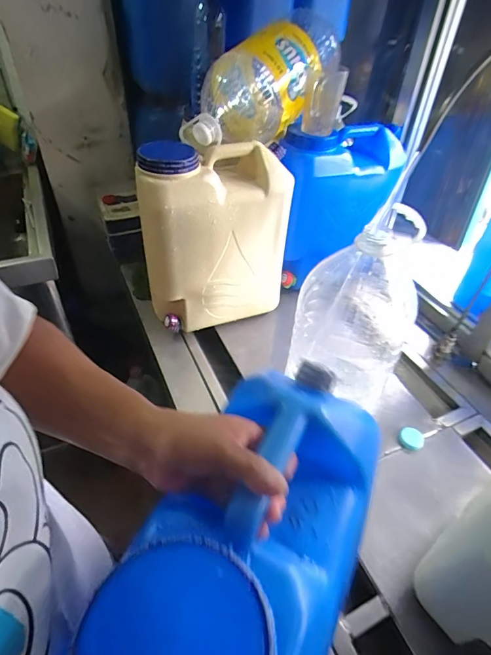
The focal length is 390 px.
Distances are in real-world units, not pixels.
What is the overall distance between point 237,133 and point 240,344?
0.498 meters

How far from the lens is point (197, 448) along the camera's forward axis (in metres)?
0.294

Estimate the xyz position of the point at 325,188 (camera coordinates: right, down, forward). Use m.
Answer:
(0.183, -0.319, 0.904)

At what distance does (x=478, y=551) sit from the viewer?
48.6cm

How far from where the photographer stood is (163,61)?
3.002ft

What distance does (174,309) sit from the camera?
0.921 m

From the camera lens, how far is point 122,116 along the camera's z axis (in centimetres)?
106.2

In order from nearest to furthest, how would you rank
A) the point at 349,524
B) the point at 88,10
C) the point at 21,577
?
the point at 21,577 < the point at 349,524 < the point at 88,10

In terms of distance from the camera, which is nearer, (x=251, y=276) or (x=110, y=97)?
(x=251, y=276)

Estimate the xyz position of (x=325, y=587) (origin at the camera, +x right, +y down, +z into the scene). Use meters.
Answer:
(0.063, 0.205, 0.309)

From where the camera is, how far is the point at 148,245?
0.870 metres

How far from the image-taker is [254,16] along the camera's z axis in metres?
0.865

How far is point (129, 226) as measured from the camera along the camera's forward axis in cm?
111.3

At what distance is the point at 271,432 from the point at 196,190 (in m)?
0.549

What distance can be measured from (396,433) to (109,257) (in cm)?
91.7

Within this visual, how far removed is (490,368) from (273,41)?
2.718ft

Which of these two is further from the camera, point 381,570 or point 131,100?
point 131,100

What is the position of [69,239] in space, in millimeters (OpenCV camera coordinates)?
(-554, -278, 1239)

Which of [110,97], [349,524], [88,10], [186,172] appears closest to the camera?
[349,524]

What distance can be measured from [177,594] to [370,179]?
3.025ft

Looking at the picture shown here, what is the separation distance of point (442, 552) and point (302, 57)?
882 mm

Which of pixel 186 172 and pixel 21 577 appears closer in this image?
pixel 21 577

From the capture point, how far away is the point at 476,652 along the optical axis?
540 mm
